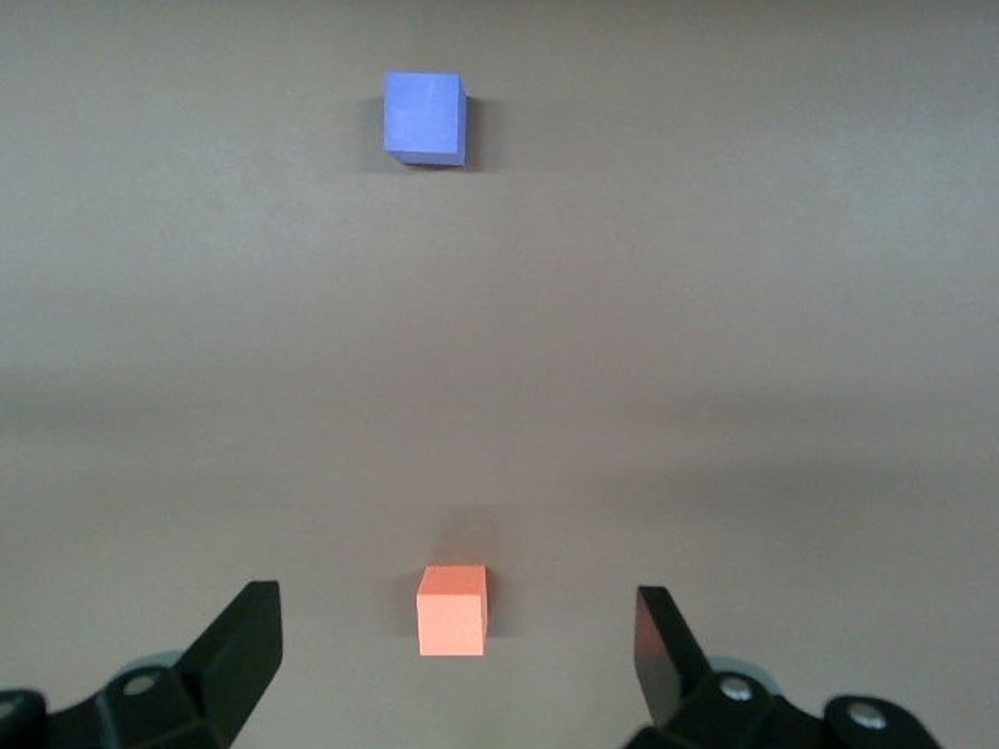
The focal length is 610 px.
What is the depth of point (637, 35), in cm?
51.5
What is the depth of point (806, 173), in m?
0.53
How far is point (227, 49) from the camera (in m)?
0.53
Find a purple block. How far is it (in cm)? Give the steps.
Pixel: (423, 117)
Edges: (383, 119), (465, 119)
Size in pixels = 465 − 383 = 82 px
True size ≈ 6.6 cm
Distance from the camera = focal length × true size ÷ size in pixels = 610 × 6.6 ÷ 82 = 49.1 cm
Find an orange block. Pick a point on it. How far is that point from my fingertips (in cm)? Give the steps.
Where the fingertips would meet: at (463, 596), depth ≈ 16.4 cm
Orange block: at (455, 610), depth ≈ 56.2 cm
Ahead = object depth − fingertip depth = 56.2 − 16.4 = 39.8 cm
Right of the fingertips ≈ -3.4 cm
Down from the fingertips ≈ 15.9 cm
Straight-line distance = √(ahead² + right² + down²) = √(39.8² + (-3.4)² + 15.9²) = 43.0 cm
